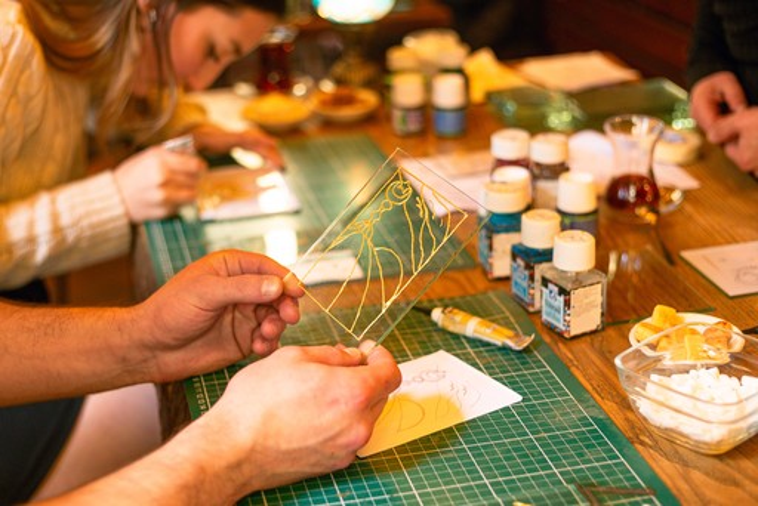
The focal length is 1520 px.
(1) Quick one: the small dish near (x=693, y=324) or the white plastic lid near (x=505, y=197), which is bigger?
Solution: the small dish
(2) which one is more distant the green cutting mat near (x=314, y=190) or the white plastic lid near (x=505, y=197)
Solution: the green cutting mat
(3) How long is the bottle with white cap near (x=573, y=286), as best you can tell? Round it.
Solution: 7cm
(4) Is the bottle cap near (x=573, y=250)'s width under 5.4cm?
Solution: yes
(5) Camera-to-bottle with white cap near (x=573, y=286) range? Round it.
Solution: 102cm
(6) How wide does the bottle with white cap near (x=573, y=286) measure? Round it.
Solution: 4cm
